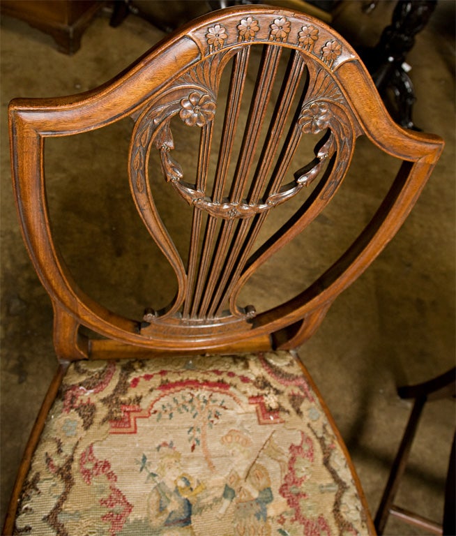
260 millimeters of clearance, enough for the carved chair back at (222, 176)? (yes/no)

No.

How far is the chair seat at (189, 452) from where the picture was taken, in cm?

120.0 centimeters.

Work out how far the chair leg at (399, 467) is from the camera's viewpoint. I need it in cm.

158.4 centimeters.

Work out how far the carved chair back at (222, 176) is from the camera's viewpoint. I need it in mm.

1002 millimeters.

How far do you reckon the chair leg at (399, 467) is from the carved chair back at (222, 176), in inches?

32.5 inches.

